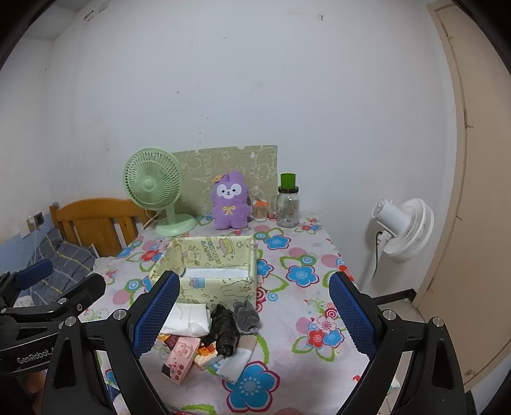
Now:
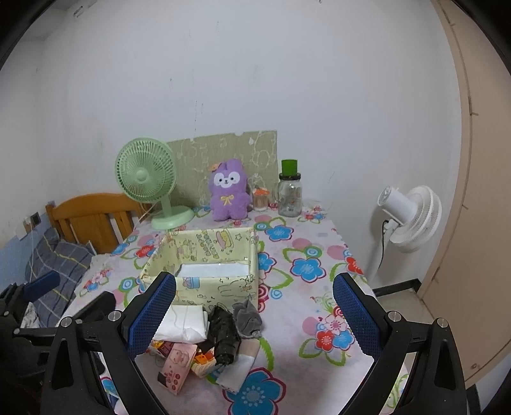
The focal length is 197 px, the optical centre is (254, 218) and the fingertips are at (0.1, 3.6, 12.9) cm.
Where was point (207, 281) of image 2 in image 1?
[211, 281]
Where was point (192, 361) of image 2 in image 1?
[195, 353]
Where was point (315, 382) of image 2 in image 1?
[306, 375]
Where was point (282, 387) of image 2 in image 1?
[276, 379]
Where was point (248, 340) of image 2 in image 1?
[246, 336]
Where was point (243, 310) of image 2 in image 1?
[243, 308]
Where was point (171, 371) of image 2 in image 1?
[175, 362]
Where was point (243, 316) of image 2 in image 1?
[243, 313]
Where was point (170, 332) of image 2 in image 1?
[176, 326]
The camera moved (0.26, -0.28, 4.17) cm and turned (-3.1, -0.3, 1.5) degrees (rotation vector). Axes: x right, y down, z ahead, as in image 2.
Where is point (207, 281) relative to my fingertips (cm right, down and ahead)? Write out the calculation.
Same point in image 1: (211, 281)
Lens distortion: too large to triangulate
Depth by eye ~ 27.5 cm
Right of the camera ~ -6.8 cm
Down from the camera ~ 9.2 cm
Offset = (right, down, depth) - fingertips = (-6.8, 9.2, 27.5) - (0.1, 3.6, 12.9) = (-6.9, 5.6, 14.6) cm
Is that point where the fingertips would close? no
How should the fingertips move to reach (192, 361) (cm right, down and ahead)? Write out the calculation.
Same point in image 1: (195, 353)
Lens distortion: too large to triangulate
Depth by eye ~ 21.5 cm
Right of the camera ~ -8.7 cm
Down from the camera ~ 20.1 cm
Offset = (right, down, depth) - fingertips = (-8.7, 20.1, 21.5) - (0.1, 3.6, 12.9) = (-8.8, 16.5, 8.6) cm
Is that point where the fingertips would close? no
